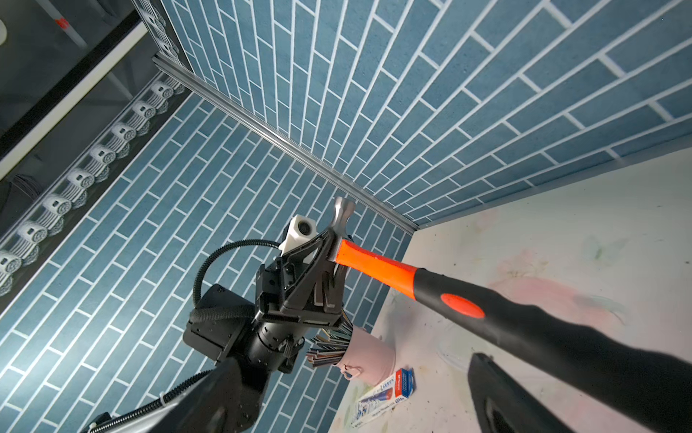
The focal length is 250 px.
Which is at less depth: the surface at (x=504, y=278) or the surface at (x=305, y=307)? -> surface at (x=305, y=307)
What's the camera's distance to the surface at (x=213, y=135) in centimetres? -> 78.7
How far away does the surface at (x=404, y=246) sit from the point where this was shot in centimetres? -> 85.8
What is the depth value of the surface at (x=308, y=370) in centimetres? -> 71.2
